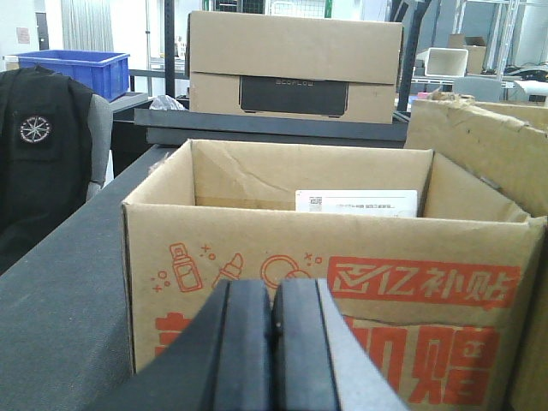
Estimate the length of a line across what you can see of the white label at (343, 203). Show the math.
Actual span ≈ 10.1 cm
Endpoints: (295, 203), (419, 203)
Span in the image = 419 − 295 = 124 px
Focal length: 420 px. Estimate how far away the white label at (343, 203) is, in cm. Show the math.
Depth = focal length × actual span / span in the image = 420 × 10.1 / 124 = 34.2 cm
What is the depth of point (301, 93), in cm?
93.8
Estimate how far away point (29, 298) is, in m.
0.40
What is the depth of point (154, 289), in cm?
21.4
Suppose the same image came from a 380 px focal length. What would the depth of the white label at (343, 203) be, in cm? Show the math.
Depth = focal length × actual span / span in the image = 380 × 10.1 / 124 = 31.0 cm
